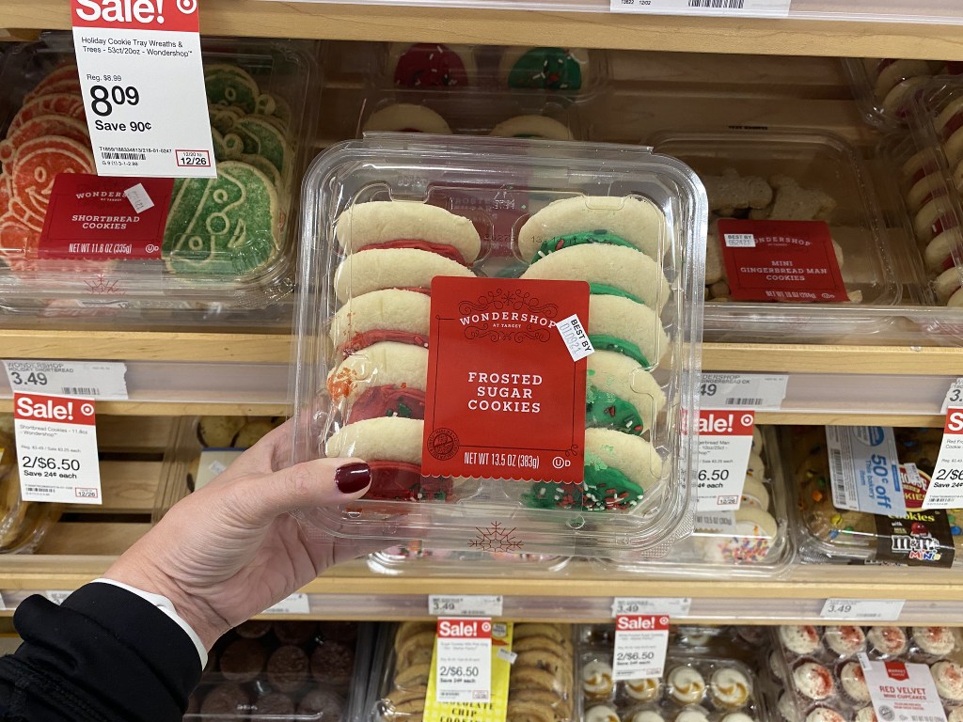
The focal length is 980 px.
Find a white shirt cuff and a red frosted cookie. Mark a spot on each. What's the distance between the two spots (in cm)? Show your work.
White shirt cuff: pixel (166, 610), depth ≈ 48.1 cm
Red frosted cookie: pixel (42, 174), depth ≈ 52.8 cm
Offset in the image plane ≈ 23.7 cm
Depth offset = 52.8 − 48.1 = 4.7 cm
Straight-line distance = √(offset in the image plane² + depth offset²) = √(23.7² + 4.7²) = 24.2 cm
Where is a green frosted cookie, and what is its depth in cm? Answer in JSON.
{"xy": [222, 223], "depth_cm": 52.4}
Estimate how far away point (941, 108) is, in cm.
59.6
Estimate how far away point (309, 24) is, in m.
0.399
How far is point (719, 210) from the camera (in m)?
0.590
